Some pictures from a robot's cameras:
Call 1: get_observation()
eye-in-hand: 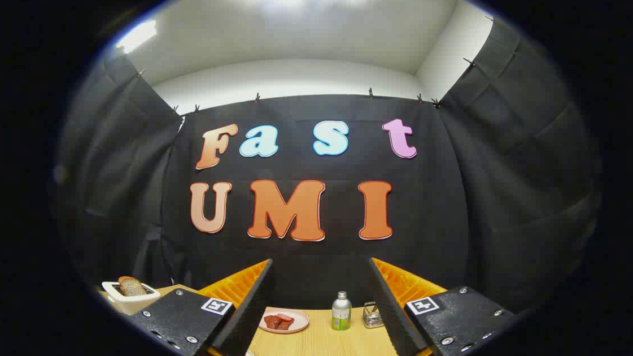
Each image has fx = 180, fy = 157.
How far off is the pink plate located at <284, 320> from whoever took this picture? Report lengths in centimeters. 46.4 centimetres.
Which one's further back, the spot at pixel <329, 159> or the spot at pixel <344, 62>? The spot at pixel <344, 62>.
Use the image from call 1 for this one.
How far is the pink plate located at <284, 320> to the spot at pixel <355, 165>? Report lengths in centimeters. 86.8 centimetres.
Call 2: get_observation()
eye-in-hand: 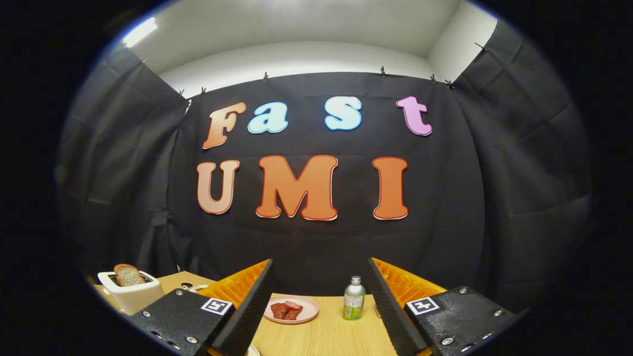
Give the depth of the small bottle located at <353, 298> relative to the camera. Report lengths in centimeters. 41.0 centimetres.
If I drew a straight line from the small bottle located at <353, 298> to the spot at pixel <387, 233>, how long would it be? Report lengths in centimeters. 39.7 centimetres.
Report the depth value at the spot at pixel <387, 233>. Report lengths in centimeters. 73.1 centimetres.
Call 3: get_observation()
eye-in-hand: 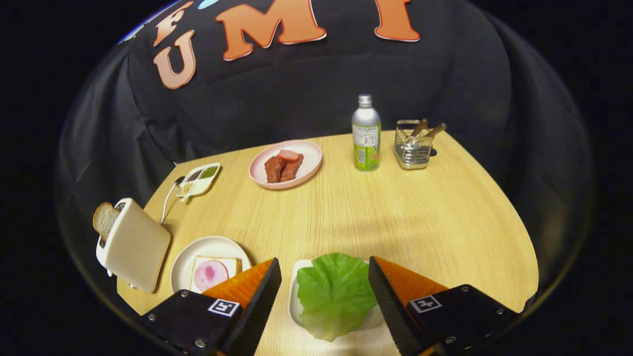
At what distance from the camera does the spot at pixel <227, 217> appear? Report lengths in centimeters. 39.4 centimetres.
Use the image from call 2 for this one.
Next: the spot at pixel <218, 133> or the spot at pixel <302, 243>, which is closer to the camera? The spot at pixel <302, 243>.
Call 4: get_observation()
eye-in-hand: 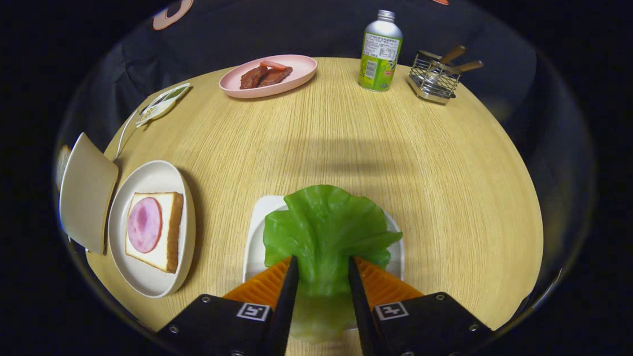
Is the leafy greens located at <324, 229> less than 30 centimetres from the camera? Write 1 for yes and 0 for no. 1
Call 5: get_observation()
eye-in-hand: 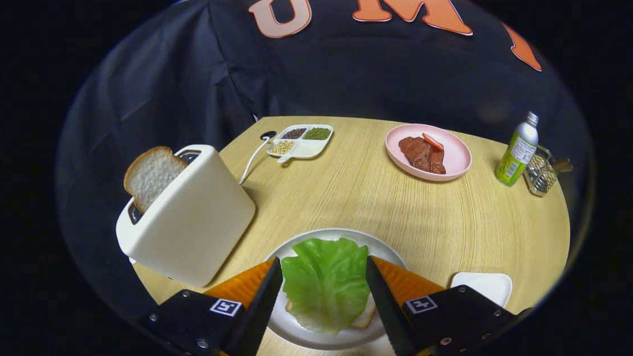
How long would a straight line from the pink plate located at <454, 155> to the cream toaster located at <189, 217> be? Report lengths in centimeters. 51.9 centimetres.
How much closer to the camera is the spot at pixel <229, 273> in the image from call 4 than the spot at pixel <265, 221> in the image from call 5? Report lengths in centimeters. 16.9 centimetres.
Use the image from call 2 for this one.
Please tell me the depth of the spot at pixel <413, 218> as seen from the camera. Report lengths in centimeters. 73.2 centimetres.
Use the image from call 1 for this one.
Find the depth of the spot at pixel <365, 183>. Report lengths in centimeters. 88.9 centimetres.
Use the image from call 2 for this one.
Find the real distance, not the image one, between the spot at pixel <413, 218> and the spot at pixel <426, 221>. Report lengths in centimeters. 7.3 centimetres.
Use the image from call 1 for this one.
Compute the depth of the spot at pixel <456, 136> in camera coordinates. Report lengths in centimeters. 90.7 centimetres.
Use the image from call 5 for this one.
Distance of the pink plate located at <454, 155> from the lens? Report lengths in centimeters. 34.1 centimetres.
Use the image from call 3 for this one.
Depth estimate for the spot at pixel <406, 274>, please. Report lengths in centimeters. 9.9 centimetres.
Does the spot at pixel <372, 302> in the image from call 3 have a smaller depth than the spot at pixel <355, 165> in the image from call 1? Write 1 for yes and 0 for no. 1
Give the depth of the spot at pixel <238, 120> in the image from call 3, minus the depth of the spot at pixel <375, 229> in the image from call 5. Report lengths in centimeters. 45.2 centimetres.
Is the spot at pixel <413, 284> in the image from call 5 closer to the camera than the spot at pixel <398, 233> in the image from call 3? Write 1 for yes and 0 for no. 1
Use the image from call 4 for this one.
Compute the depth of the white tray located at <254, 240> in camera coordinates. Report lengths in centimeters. 15.8 centimetres.
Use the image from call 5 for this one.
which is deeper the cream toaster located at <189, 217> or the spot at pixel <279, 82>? The spot at pixel <279, 82>.
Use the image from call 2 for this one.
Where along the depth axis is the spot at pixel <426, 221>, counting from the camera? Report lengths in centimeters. 71.7 centimetres.
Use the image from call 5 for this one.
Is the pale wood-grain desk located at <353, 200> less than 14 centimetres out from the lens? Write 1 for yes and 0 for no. 0
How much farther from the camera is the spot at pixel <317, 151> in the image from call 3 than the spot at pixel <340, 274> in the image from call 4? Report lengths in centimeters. 38.8 centimetres.
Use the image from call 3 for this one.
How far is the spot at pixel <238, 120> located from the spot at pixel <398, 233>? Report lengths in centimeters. 75.5 centimetres.
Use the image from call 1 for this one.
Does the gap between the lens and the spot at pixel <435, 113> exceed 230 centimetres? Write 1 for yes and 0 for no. 0
